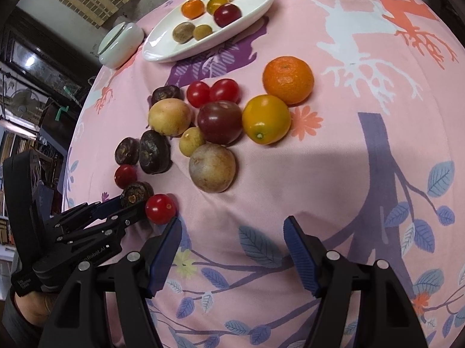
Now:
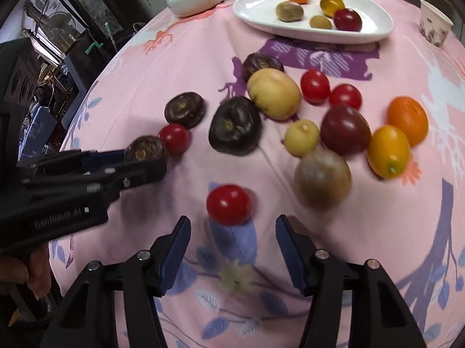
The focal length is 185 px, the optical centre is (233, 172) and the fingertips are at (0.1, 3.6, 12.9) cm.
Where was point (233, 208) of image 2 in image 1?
[161, 211]
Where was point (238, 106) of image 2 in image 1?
[145, 140]
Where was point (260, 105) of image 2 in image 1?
[158, 132]
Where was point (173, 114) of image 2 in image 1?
[119, 158]
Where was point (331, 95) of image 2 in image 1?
[210, 96]
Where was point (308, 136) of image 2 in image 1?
[190, 140]
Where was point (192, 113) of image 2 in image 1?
[129, 154]
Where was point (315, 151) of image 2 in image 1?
[195, 150]
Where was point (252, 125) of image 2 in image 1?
[157, 149]
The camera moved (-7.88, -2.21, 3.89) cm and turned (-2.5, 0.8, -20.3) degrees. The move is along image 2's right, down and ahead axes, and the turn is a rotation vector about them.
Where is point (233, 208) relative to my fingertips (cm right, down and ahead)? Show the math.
In image 1: (161, 211)
Lens distortion: too large to triangulate
Depth by eye ~ 11.9 cm
Right of the camera = (x - centre x) * depth / focal length = (233 - 233) * 11.9 / 185 = 0.0 cm
Down from the camera = (y - centre y) * depth / focal length = (208 - 172) * 11.9 / 185 = 2.3 cm
Offset = (right, down, depth) - fingertips = (0.0, 2.3, 11.9) - (0.1, 3.6, 12.9) = (-0.1, -1.3, -1.0) cm
Between the fingers? maybe
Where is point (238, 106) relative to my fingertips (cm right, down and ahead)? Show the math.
In image 1: (145, 140)
Lens distortion: too large to triangulate
Depth by eye ~ 13.5 cm
Right of the camera ~ 0.3 cm
Down from the camera ~ -5.1 cm
Offset = (right, down, depth) - fingertips = (0.3, -5.1, 13.5) - (0.1, 3.6, 12.9) = (0.2, -8.7, 0.6) cm
Between the fingers? no
